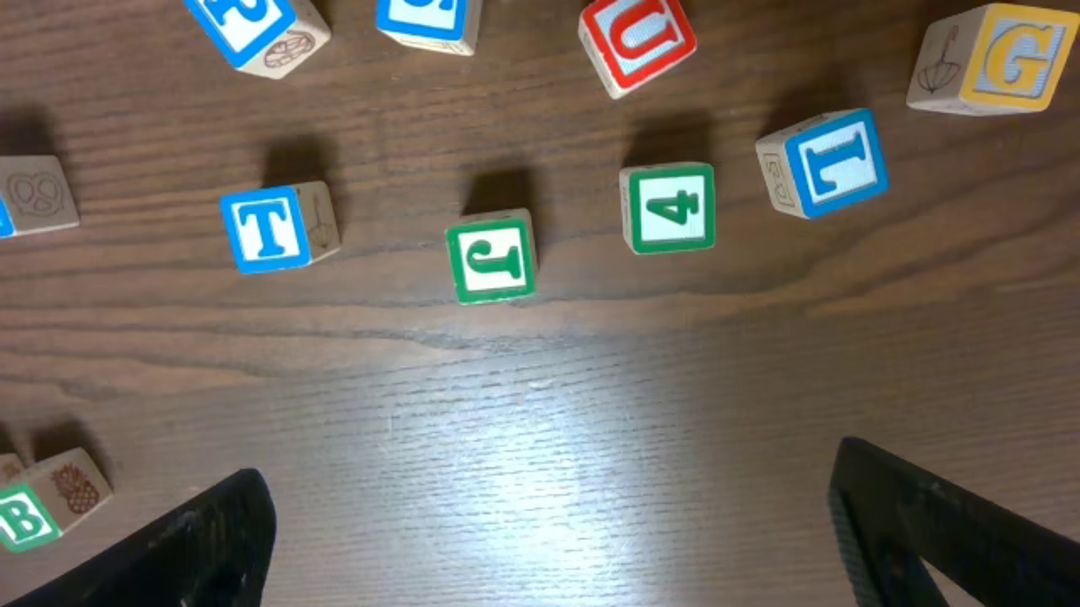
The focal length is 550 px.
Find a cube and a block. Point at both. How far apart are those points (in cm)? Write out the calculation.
Cube: pixel (822, 161), depth ≈ 18.9 cm
Block: pixel (279, 218), depth ≈ 20.3 cm
Offset in the image plane ≈ 19.6 cm
Depth offset = 20.3 - 18.9 = 1.4 cm
Total distance = √(offset in the image plane² + depth offset²) = √(19.6² + 1.4²) = 19.6 cm
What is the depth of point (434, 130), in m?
0.222
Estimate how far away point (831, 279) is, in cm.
23.1
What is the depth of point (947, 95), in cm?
18.8
